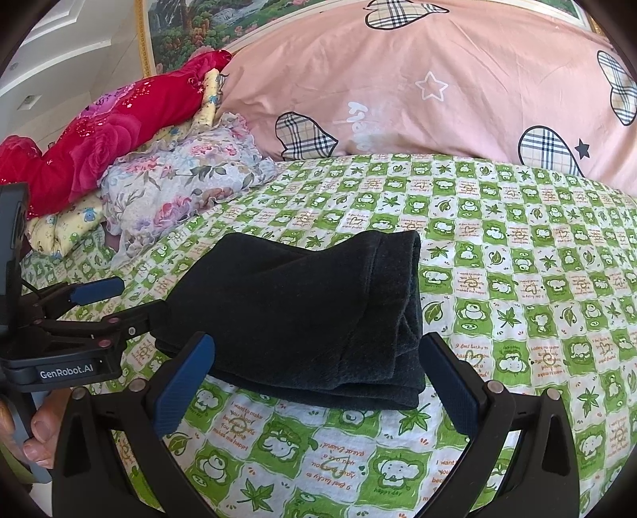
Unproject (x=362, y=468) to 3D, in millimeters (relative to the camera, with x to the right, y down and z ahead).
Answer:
(28, 126, 107)

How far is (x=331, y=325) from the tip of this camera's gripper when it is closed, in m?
0.02

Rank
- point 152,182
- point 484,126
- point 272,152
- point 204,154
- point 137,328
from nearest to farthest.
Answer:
point 137,328 → point 484,126 → point 152,182 → point 204,154 → point 272,152

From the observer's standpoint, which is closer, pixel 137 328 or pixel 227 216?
pixel 137 328

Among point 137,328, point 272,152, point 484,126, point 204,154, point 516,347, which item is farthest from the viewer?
point 272,152

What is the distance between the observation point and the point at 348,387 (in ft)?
0.44

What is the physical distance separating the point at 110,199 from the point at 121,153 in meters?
0.10

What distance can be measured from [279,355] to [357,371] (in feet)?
0.17

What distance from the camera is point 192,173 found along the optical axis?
0.45 m

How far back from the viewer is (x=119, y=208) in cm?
36.3

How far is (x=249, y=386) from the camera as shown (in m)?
0.15

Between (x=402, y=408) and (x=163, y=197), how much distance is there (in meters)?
0.52

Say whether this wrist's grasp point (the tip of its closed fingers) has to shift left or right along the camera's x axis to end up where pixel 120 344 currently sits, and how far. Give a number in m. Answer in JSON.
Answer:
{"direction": "left", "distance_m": 0.098}

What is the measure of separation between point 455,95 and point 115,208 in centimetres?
67.5

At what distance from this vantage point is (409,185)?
1.120 feet

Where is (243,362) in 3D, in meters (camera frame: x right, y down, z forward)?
(-0.048, 0.066, 0.147)

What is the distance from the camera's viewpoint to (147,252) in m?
0.38

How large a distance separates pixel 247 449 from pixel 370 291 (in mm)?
138

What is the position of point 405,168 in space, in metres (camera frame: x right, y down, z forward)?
(0.149, -0.158, 0.371)

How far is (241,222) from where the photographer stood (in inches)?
15.26

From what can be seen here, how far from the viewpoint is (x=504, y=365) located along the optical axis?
13.2 cm

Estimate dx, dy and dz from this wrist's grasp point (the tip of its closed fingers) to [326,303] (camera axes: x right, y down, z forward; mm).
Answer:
(6, -10, 29)

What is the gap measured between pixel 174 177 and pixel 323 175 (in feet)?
1.03

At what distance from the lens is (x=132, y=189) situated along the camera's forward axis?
376 millimetres

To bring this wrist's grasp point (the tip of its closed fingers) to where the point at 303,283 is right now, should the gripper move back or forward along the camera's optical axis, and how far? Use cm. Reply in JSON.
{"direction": "forward", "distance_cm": 4.5}

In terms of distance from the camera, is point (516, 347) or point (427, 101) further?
point (427, 101)

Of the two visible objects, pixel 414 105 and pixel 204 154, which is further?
pixel 204 154
